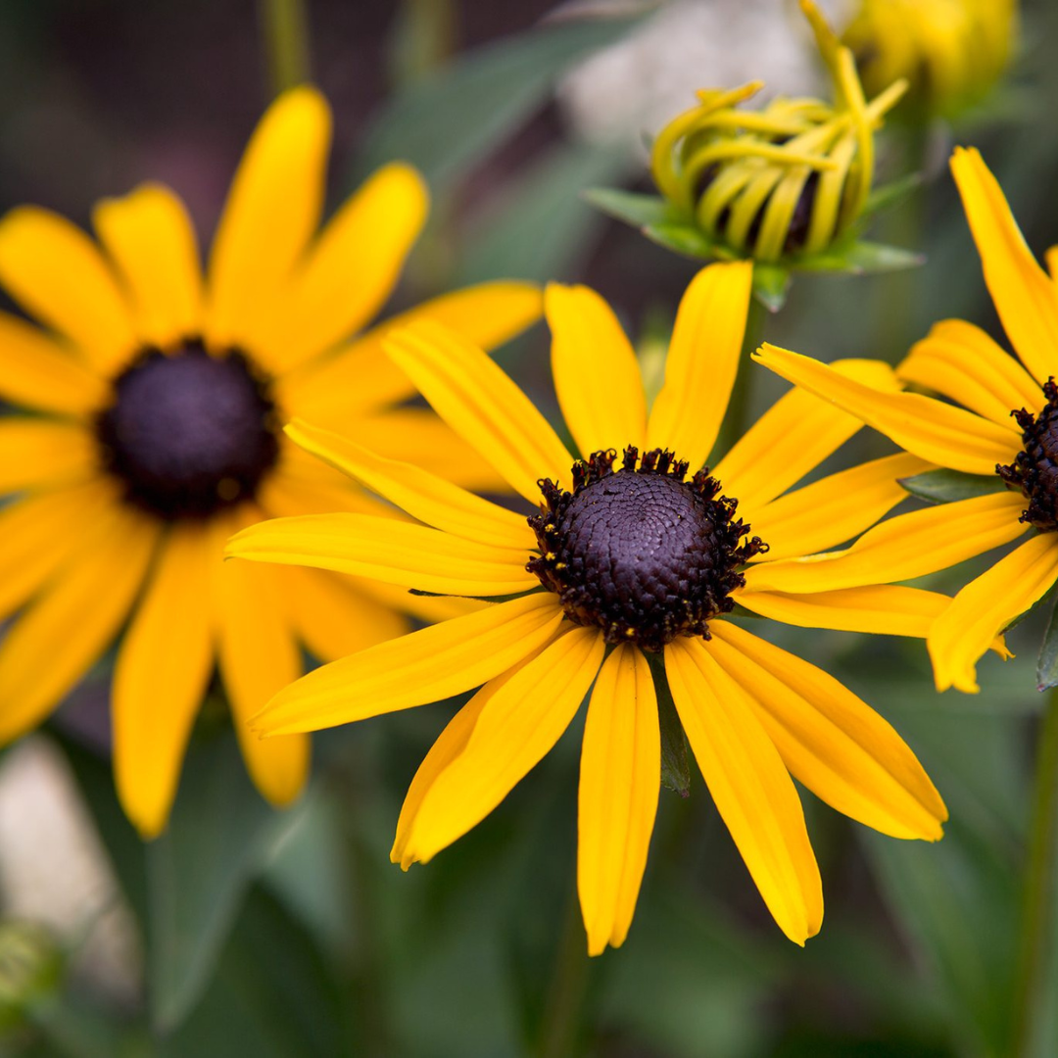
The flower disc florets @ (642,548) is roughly 0.7 in across.
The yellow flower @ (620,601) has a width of 2.3 in.
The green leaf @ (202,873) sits 7.7 in from the camera.
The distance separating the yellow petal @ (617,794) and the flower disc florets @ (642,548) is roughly 0.8 in.
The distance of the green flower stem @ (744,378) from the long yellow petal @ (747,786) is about 1.9 in.
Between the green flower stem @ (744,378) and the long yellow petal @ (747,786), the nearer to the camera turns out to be the long yellow petal.
